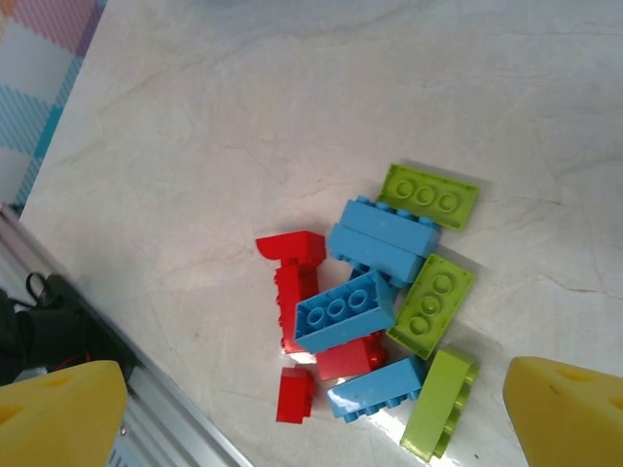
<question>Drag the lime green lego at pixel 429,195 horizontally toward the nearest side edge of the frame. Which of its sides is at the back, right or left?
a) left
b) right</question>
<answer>a</answer>
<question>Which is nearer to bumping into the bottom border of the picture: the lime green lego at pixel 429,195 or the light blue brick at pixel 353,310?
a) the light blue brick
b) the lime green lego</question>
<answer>a</answer>
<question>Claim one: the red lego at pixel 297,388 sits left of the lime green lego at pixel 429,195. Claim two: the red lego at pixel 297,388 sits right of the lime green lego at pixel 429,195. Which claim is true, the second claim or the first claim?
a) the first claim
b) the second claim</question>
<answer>a</answer>
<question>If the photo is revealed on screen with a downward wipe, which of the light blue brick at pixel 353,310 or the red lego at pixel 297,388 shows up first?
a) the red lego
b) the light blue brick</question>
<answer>b</answer>
